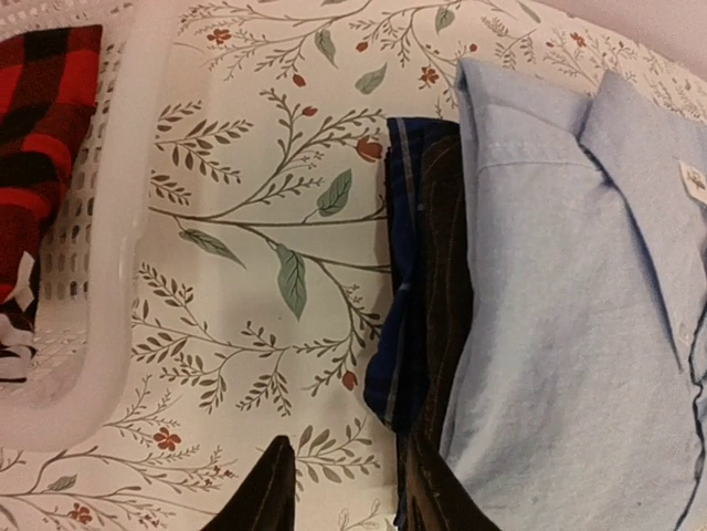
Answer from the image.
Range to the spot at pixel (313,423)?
Roughly 7.5 in.
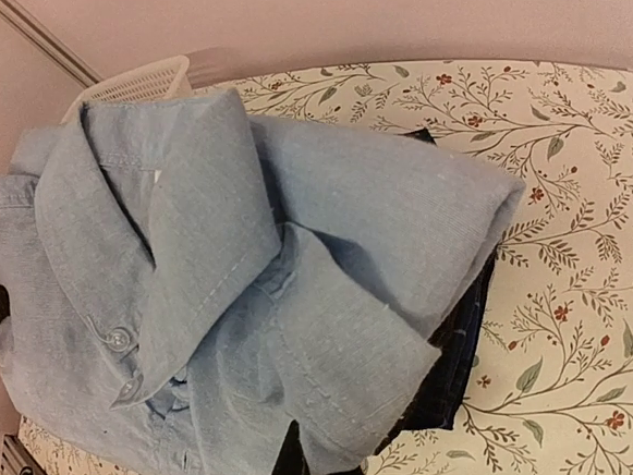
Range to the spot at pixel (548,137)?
Roughly 12.7 in.
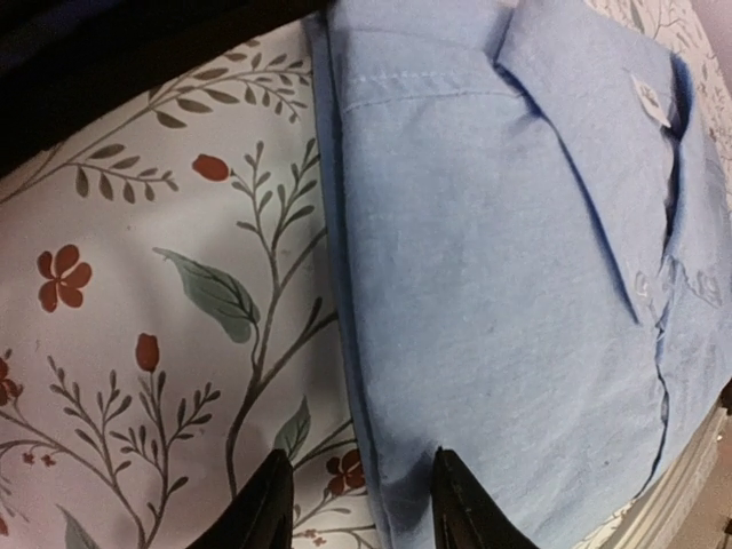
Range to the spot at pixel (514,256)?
Roughly 3.7 in.
